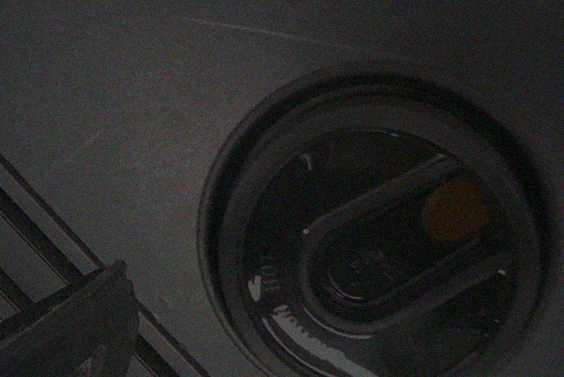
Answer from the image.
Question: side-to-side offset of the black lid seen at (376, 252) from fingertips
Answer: 0.2 inches right.

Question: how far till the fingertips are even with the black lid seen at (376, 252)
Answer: 0.6 inches.

